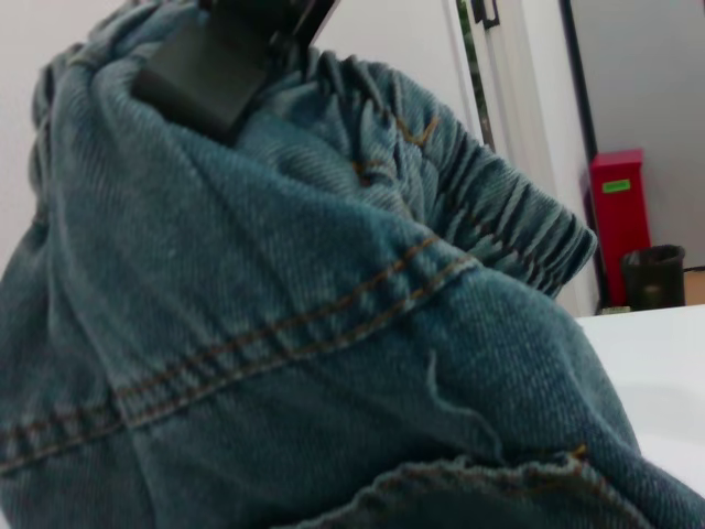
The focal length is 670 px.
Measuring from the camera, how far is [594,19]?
1.92 meters

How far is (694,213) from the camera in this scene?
191.2 cm

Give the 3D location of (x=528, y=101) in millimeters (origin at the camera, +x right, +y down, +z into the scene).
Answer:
(408, -369, 1505)

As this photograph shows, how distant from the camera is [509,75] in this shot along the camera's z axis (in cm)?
150.1

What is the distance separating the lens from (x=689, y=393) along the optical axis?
455 millimetres

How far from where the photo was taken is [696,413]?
427mm

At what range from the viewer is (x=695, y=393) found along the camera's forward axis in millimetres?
452

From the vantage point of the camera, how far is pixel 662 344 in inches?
21.30

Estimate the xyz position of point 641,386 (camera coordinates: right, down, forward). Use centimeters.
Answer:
(21.2, 8.5, 48.4)

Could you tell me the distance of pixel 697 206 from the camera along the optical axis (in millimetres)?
1904

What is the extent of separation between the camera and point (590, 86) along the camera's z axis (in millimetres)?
1989

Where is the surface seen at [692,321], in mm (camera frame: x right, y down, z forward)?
(293, 45, 572)
